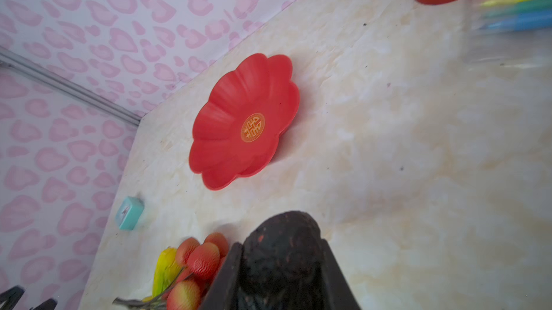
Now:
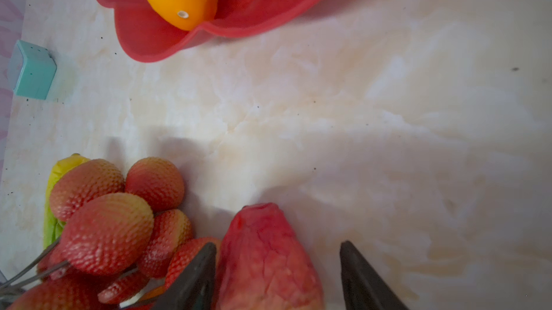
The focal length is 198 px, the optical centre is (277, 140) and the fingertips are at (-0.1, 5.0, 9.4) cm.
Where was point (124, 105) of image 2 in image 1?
[192, 217]
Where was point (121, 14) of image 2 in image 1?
[205, 174]
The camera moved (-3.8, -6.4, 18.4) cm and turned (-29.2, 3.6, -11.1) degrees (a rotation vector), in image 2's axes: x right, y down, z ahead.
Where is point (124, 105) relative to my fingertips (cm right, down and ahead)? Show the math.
Match in image 1: (192, 217)
Lens distortion: small
With the camera's turn undone = (192, 217) rotated by (29.2, -3.6, 11.1) degrees = (177, 95)
Parallax in x = 177 - 124 = 53 px
Pixels from centre = 177 - 277 = -100 px
Depth = (focal length × move right - pixels from centre × move ahead) / parallax = (198 × (-3.8) - (-100) × 18.4) / 53 = (-752.4 - (-1840)) / 53 = 1087.6 / 53 = 20.5 cm
Right of the camera ≈ -15.8 cm
Down from the camera ≈ -3.4 cm
Offset = (right, down, depth) - fingertips = (-15.8, -3.4, 20.5) - (-0.1, 5.0, 9.4) = (-15.7, -8.4, 11.1) cm
Between the fingers? no
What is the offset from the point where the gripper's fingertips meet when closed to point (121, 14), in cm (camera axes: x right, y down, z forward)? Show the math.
Match in image 1: (205, 174)
Lens distortion: small
With the camera's turn undone = (205, 174) rotated by (29.2, -3.6, 11.1) degrees = (190, 52)
Parallax in x = 190 - 121 = 69 px
Pixels from centre = 190 - 277 = -87 px
Depth = (focal length × move right - pixels from centre × move ahead) / parallax = (198 × (-3.8) - (-87) × 18.4) / 69 = (-752.4 - (-1600.8)) / 69 = 848.4 / 69 = 12.3 cm
Right of the camera ≈ -9.7 cm
Down from the camera ≈ -7.4 cm
Offset = (right, down, depth) - fingertips = (-9.7, -7.4, 12.3) - (-0.1, 5.0, 9.4) = (-9.6, -12.4, 2.9) cm
Between the fingers? no
